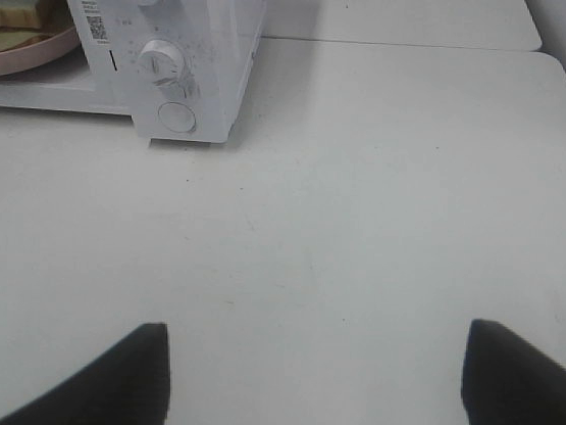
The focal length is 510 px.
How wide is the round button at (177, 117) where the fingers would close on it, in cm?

3.5 centimeters

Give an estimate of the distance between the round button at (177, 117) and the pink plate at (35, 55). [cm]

16.3 centimeters

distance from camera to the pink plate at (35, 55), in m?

0.521 meters

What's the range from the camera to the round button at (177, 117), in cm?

50.4 centimeters

